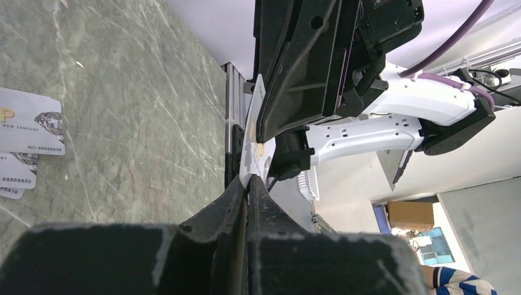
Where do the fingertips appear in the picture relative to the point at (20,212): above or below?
The fingertips appear above the point at (20,212) in the picture.
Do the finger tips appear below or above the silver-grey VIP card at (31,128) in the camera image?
In the camera image, the finger tips are below the silver-grey VIP card at (31,128).
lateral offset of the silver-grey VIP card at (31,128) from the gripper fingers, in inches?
7.3 in left, more or less.
